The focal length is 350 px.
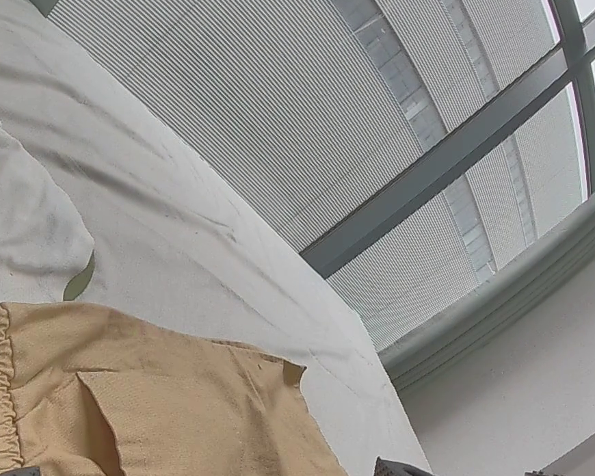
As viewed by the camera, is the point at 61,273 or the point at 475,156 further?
the point at 475,156

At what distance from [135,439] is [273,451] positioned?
0.191m

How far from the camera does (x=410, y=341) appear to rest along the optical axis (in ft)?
5.998

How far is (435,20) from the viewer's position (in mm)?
1243

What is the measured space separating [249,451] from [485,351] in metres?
2.059

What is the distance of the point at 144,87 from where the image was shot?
1.030 metres

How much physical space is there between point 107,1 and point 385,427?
1412 millimetres

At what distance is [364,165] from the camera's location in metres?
1.482

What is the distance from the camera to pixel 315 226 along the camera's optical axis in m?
1.554

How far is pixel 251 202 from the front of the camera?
137.5 cm

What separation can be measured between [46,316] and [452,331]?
1978mm

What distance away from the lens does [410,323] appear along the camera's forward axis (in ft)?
6.150

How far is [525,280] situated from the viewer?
5.881ft

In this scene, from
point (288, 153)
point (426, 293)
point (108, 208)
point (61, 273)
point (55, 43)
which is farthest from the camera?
point (426, 293)

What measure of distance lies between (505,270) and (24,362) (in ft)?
6.756

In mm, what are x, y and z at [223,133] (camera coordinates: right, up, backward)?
(-241, 369, -1208)

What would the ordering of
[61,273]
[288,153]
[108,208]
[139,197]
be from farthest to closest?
[288,153], [139,197], [108,208], [61,273]

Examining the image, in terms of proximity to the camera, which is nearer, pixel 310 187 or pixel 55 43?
pixel 55 43

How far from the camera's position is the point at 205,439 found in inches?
8.35

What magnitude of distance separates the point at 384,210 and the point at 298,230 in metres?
0.362

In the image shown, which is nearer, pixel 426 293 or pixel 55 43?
pixel 55 43

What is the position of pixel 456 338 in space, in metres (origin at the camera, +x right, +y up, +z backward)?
(0.883, -0.511, -1.876)

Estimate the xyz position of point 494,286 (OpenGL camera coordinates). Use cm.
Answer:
(101.5, -21.5, -176.8)
